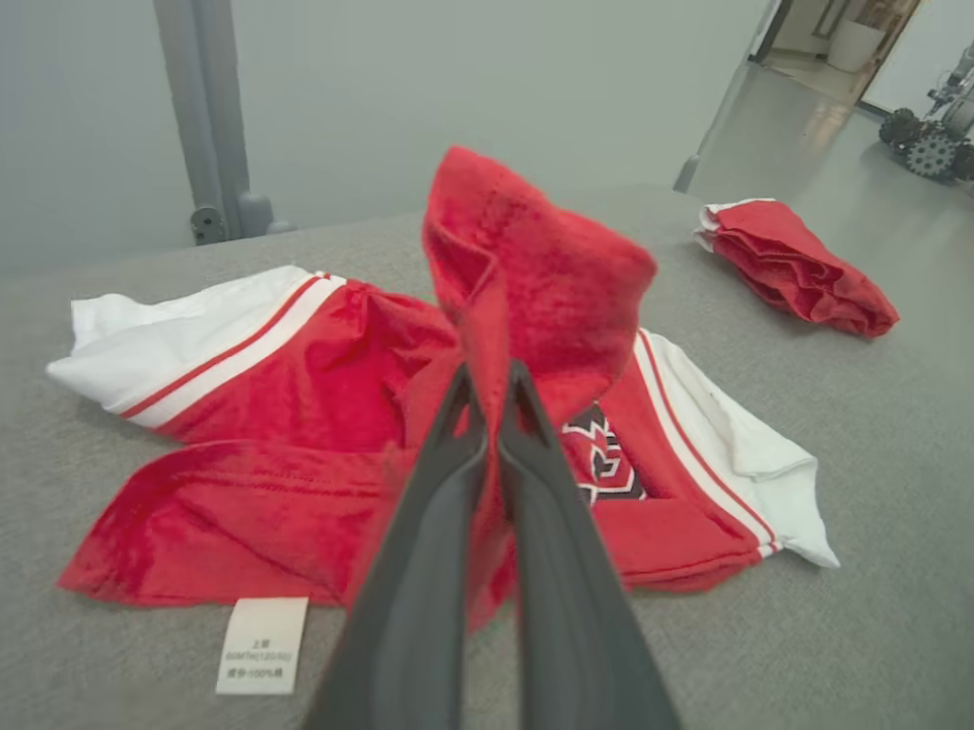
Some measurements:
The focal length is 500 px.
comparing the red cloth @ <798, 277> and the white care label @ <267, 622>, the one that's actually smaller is the white care label.
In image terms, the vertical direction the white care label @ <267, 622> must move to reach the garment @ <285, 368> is up.
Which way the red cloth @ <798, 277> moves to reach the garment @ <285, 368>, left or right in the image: left.
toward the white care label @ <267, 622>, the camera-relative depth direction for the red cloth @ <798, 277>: closer
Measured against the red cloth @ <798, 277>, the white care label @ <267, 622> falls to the left in the image.
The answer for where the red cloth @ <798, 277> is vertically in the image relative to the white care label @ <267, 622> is up.
